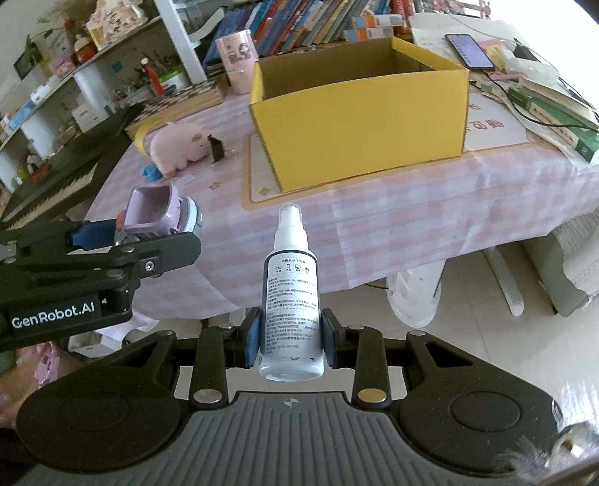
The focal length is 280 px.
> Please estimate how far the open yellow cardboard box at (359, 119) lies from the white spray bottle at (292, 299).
Roughly 0.212 meters
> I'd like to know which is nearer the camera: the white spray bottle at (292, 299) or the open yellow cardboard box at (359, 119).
The white spray bottle
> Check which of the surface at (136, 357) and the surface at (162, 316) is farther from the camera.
The surface at (162, 316)
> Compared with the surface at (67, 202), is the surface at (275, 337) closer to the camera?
Yes
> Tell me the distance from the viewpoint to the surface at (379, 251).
Roughly 0.371 meters
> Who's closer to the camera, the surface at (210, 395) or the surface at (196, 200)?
The surface at (210, 395)
